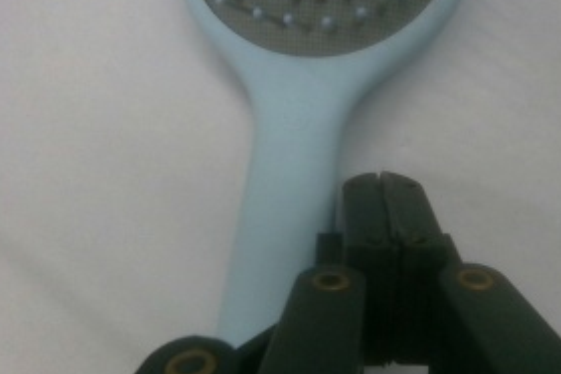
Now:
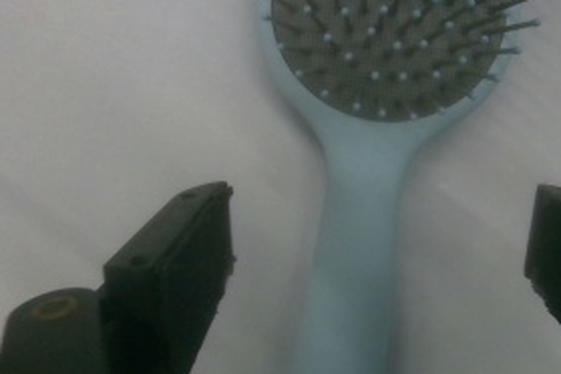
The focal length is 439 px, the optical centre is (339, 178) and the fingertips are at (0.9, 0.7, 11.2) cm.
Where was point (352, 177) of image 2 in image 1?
[276, 124]
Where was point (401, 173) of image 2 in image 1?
[337, 119]
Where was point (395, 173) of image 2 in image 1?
[330, 118]
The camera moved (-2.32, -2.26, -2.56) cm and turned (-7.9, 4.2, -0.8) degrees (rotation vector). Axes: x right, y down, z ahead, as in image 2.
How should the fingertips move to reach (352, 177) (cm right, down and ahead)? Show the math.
Same point in image 1: (276, 124)
Lens distortion: small
Without the rotation = (276, 124) rotated by (7.9, -4.2, 0.8) degrees = (242, 59)
Parallax in y = 59 - 177 = -118 px
Pixels from centre = 59 - 178 = -119 px
Depth = (focal length · move down - pixels from centre · move ahead) / parallax = (439 · (-2.26) - (-119) · (-2.56)) / (-118) = (-992.14 - 304.64) / (-118) = -1296.78 / (-118) = 11.0 cm
Right of the camera = (x - centre x) · depth / focal length = (352 - 339) · 11.0 / 439 = 0.3 cm
Down from the camera = (y - centre y) · depth / focal length = (177 - 178) · 11.0 / 439 = 0.0 cm
From the fingertips = (right, down, depth) - fingertips = (0.3, 0.0, 11.0) - (0.9, 0.7, 11.2) = (-0.6, -0.7, -0.2) cm
Is that point where the fingertips would close? yes
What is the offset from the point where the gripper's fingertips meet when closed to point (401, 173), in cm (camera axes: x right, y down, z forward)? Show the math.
Same point in image 1: (337, 119)
Lens distortion: small
Without the rotation = (337, 119) rotated by (7.9, -4.2, 0.8) degrees = (305, 55)
Parallax in y = 55 - 173 = -118 px
Pixels from centre = 55 - 178 = -123 px
Depth = (focal length · move down - pixels from centre · move ahead) / parallax = (439 · (-2.26) - (-123) · (-2.56)) / (-118) = (-992.14 - 314.88) / (-118) = -1307.02 / (-118) = 11.1 cm
Right of the camera = (x - centre x) · depth / focal length = (401 - 339) · 11.1 / 439 = 1.6 cm
Down from the camera = (y - centre y) · depth / focal length = (173 - 178) · 11.1 / 439 = -0.1 cm
From the fingertips = (right, down, depth) - fingertips = (1.6, -0.1, 11.1) - (0.9, 0.7, 11.2) = (0.7, -0.8, -0.1) cm
Is that point where the fingertips would close? yes
